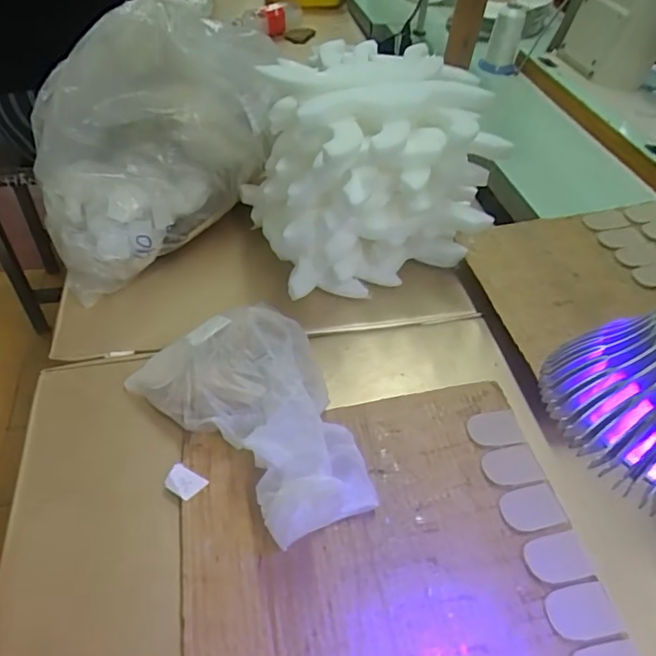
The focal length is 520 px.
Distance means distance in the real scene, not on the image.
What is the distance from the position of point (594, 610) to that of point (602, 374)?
0.26m

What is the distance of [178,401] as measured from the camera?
1.421 feet

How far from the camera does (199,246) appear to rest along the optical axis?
0.61 m

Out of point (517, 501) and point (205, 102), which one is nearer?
point (517, 501)

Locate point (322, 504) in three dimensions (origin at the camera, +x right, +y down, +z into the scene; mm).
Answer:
(-4, 114, 334)

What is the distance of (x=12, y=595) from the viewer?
34.4 cm

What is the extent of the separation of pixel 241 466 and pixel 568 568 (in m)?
0.25

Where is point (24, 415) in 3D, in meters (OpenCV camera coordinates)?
(-0.714, 0.207, 1.223)

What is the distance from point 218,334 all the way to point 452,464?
22.7 cm

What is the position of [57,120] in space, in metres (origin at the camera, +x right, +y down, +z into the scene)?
(-0.257, -0.197, 0.495)

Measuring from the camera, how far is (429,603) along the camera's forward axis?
355 mm

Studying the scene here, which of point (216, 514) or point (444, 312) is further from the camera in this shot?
point (444, 312)

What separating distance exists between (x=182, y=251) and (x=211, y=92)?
17.4 centimetres

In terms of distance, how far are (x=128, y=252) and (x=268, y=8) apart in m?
0.71

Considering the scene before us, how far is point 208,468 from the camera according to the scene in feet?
1.35

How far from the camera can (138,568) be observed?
1.191 feet

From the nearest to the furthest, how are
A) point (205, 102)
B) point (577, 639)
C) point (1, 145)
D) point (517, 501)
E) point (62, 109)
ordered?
point (577, 639) → point (517, 501) → point (62, 109) → point (205, 102) → point (1, 145)

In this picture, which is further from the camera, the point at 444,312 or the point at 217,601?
the point at 444,312

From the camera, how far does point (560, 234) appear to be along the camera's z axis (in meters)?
0.62

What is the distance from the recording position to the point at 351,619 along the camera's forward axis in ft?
1.13

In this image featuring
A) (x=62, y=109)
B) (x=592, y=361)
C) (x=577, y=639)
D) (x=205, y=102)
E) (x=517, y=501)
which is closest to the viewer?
(x=592, y=361)

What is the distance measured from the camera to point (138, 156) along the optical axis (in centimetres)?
54.9

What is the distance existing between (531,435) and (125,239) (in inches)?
17.10
